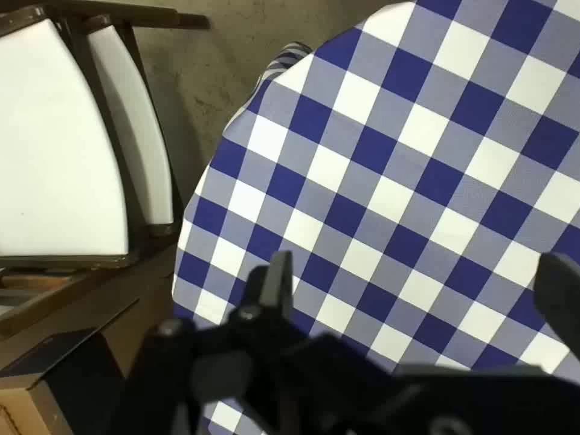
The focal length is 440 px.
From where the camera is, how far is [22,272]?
1.066 metres

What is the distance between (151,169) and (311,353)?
101.8 centimetres

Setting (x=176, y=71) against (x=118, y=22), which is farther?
(x=176, y=71)

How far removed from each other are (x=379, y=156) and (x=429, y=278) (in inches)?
6.36

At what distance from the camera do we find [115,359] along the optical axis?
1.009 meters

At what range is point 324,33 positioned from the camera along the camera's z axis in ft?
4.052

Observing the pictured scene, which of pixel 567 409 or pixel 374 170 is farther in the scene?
pixel 374 170

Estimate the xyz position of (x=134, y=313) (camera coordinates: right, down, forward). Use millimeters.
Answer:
(-368, 230, 1092)

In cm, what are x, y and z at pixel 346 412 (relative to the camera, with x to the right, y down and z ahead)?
(1.0, 3.5, 8.0)

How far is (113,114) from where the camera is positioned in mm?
1018

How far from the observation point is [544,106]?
0.432m

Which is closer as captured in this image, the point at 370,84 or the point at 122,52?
the point at 370,84

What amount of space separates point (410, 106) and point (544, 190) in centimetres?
16.9

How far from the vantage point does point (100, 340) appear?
0.995m

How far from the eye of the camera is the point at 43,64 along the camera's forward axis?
0.866m

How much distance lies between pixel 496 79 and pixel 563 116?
0.252 ft

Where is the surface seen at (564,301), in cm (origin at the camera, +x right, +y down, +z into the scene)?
(8.8, 2.7, 13.5)

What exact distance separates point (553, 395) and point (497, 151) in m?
0.424

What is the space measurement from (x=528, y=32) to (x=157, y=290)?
3.364ft

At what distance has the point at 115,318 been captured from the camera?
3.427 feet

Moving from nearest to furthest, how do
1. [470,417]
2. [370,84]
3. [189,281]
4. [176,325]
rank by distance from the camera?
[470,417]
[176,325]
[370,84]
[189,281]

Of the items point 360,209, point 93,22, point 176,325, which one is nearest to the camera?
point 176,325

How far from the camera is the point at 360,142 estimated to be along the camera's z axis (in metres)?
0.508
